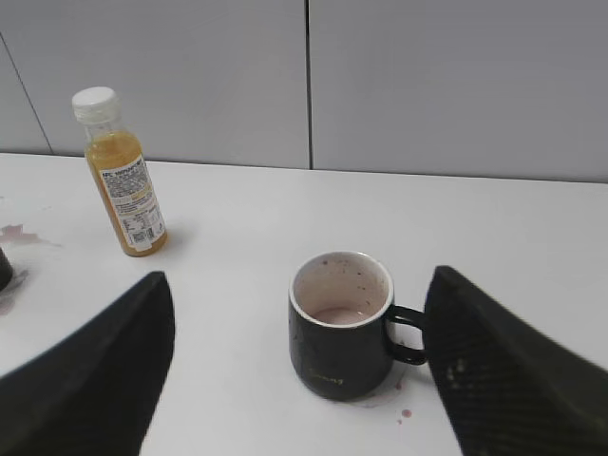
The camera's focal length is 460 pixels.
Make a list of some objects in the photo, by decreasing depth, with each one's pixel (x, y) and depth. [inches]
- orange bottle: [115, 160]; 17.5 in
- black mug: [342, 309]; 16.9 in

